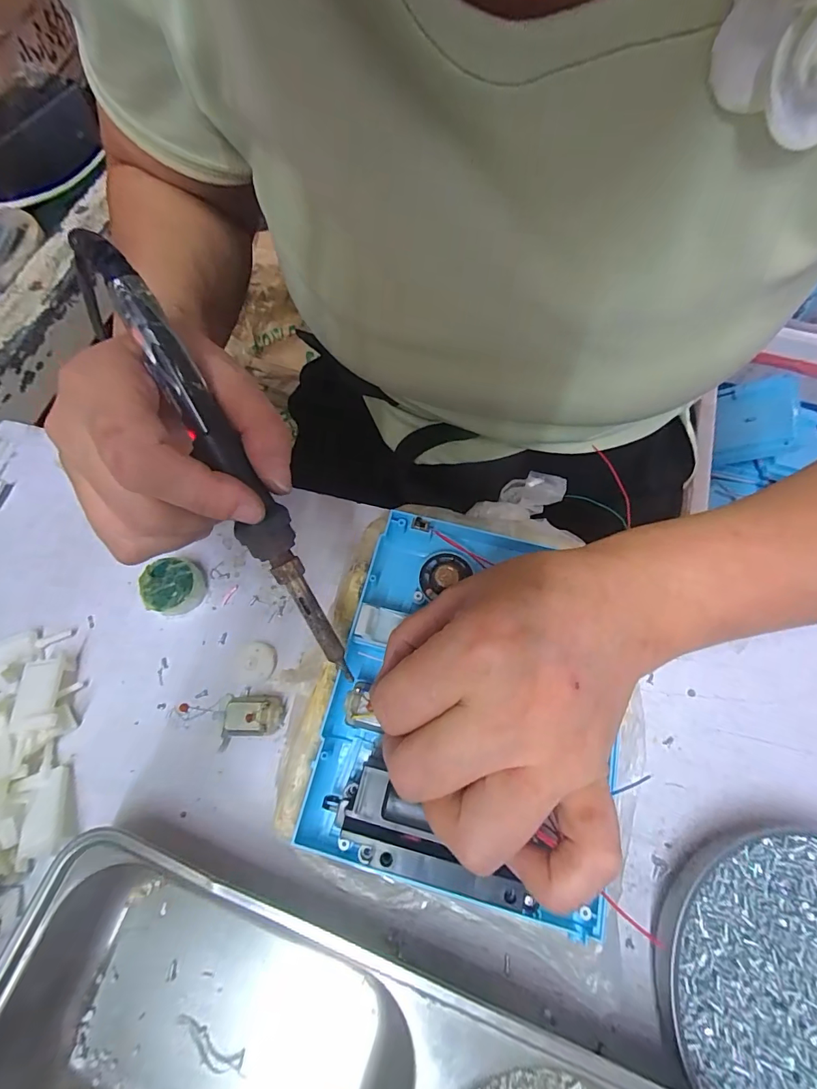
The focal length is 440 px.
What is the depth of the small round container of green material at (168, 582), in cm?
26.5
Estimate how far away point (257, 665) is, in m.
0.252
